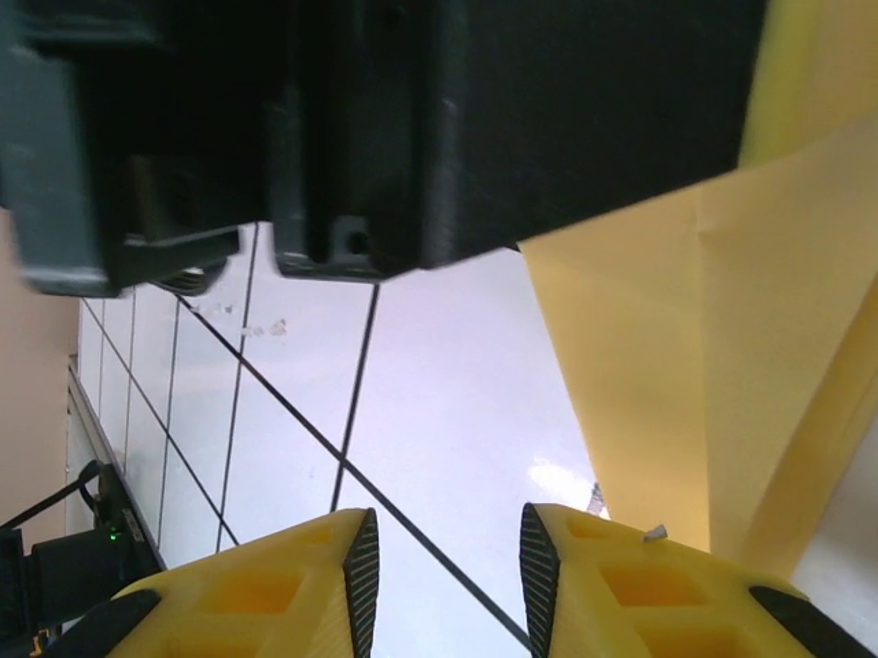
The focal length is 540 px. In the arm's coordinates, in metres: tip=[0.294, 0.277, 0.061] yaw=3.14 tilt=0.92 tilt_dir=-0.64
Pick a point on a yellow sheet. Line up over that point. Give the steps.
Yellow sheet: at (711, 314)
Going straight down, the gripper lands at: (606, 481)
Gap right in the picture ≈ 0.026 m
Gap up in the picture ≈ 0.037 m
Picture right, in the arm's axes = (cos(yaw), sin(yaw)) = (cos(3.14), sin(3.14)) = (-1.000, 0.002)
Picture up, in the arm's axes = (-sin(yaw), cos(yaw)) = (-0.002, -1.000)
Move = gap right · picture right + gap up · picture up = 0.026 · (-1.000, 0.002) + 0.037 · (-0.002, -1.000) = (-0.026, -0.037) m
New position = tip + move = (0.294, 0.277) + (-0.026, -0.037) = (0.268, 0.240) m
Length of the move = √((-0.026)² + (-0.037)²) = 0.045 m
Already lined up (within 0.02 m)? 0.045 ≥ 0.02, so no
